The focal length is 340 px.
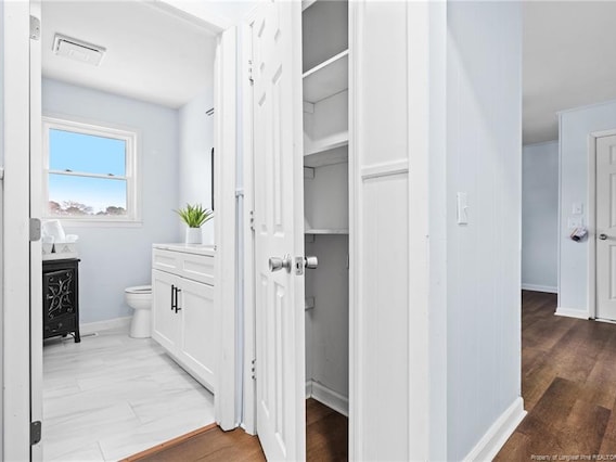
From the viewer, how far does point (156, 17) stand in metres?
2.39

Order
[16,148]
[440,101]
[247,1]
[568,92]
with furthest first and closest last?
[568,92] > [247,1] > [16,148] > [440,101]

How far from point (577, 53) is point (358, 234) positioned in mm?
2993

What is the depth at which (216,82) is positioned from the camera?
1.80 metres

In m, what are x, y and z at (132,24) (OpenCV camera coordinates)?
(-1.26, -1.48, 2.45)

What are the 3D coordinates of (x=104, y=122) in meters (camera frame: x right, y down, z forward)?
(-2.12, -1.13, 3.54)

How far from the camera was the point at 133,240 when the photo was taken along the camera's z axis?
146 inches

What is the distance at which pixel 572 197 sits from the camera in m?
4.13

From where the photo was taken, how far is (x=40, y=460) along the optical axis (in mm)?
1339

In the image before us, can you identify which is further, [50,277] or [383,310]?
[50,277]

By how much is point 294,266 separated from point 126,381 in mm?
1905

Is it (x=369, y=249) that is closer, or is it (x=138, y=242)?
(x=369, y=249)

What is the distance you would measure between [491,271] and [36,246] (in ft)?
6.18

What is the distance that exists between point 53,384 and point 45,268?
1.02 m

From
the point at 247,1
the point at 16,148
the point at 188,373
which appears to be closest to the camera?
the point at 16,148

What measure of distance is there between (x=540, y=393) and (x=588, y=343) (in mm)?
1457

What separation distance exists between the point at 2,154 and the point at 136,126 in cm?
276

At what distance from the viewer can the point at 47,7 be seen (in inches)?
87.8

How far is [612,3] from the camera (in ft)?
7.49

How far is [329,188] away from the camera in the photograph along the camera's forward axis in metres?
1.95

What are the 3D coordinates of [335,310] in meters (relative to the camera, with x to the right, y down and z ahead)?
(0.16, 0.46, 1.99)

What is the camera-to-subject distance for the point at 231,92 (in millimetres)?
1771

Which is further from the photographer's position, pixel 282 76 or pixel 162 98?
pixel 162 98
